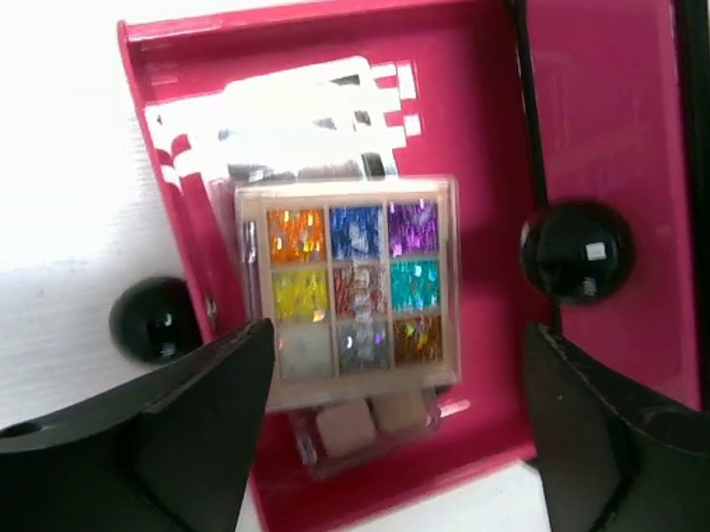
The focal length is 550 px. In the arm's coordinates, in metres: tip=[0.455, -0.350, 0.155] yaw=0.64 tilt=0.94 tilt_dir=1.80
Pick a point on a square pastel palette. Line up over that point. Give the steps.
Square pastel palette: pixel (352, 272)
Spot straight below the gripper: (346, 317)
Gap right in the picture ≈ 0.001 m
Gap up in the picture ≈ 0.015 m
Picture right, in the arm's axes = (cos(yaw), sin(yaw)) = (cos(0.64), sin(0.64)) = (0.802, 0.597)
Picture up, in the arm's axes = (-sin(yaw), cos(yaw)) = (-0.597, 0.802)
Move = gap right * picture right + gap up * picture up = 0.001 * (0.802, 0.597) + 0.015 * (-0.597, 0.802) = (-0.008, 0.013) m
Goal = tip + move = (0.455, -0.350) + (-0.008, 0.013) = (0.447, -0.337) m
Length of the move = sqrt((-0.008)^2 + 0.013^2) = 0.015 m
Already lined up (within 0.02 m)? 0.015 < 0.02, so yes
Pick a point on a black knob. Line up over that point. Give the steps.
Black knob: pixel (576, 255)
Spot straight below the gripper: (346, 317)
Gap right in the picture ≈ 0.038 m
Gap up in the picture ≈ 0.021 m
Picture right, in the arm's axes = (cos(yaw), sin(yaw)) = (cos(0.64), sin(0.64)) = (0.802, 0.597)
Picture up, in the arm's axes = (-sin(yaw), cos(yaw)) = (-0.597, 0.802)
Move = gap right * picture right + gap up * picture up = 0.038 * (0.802, 0.597) + 0.021 * (-0.597, 0.802) = (0.018, 0.040) m
Goal = tip + move = (0.455, -0.350) + (0.018, 0.040) = (0.473, -0.310) m
Length of the move = sqrt(0.018^2 + 0.040^2) = 0.044 m
Already lined up (within 0.02 m)? 0.044 >= 0.02, so no
